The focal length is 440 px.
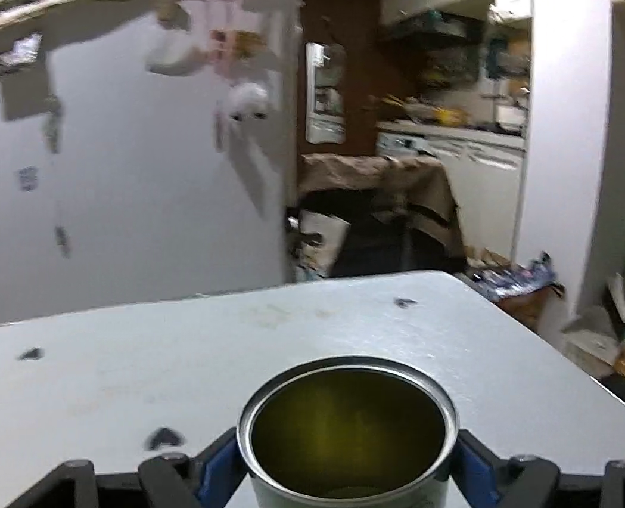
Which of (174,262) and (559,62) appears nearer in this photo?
(174,262)

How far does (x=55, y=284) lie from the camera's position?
104.5cm

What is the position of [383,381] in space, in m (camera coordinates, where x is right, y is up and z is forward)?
(0.024, -0.042, 0.142)

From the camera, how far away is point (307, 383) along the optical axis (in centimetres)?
14.5

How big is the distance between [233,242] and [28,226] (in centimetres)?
56.2

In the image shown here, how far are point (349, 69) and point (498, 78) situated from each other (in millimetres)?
1152

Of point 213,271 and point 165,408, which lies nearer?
point 165,408

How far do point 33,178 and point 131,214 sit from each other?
0.29 metres

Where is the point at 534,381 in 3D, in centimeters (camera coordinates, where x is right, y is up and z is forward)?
(19.4, -10.7, 34.2)

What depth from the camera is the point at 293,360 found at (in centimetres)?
39.0

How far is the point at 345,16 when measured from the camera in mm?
3012

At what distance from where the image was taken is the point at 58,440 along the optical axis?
0.28 meters

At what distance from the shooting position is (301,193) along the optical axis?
3.799 feet

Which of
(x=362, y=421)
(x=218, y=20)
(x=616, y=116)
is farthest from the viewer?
(x=616, y=116)

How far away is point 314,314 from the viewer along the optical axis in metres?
0.48

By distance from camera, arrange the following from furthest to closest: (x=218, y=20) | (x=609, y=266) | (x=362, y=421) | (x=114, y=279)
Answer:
(x=609, y=266) > (x=114, y=279) > (x=218, y=20) > (x=362, y=421)

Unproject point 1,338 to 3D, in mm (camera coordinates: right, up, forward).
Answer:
(-375, -82, 430)

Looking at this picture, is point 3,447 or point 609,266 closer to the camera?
point 3,447

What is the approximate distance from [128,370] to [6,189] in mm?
897

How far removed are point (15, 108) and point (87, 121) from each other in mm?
213

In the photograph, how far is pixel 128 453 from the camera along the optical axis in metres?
0.27

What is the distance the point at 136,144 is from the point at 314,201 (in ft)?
1.57

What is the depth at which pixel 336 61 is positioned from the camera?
3111 mm
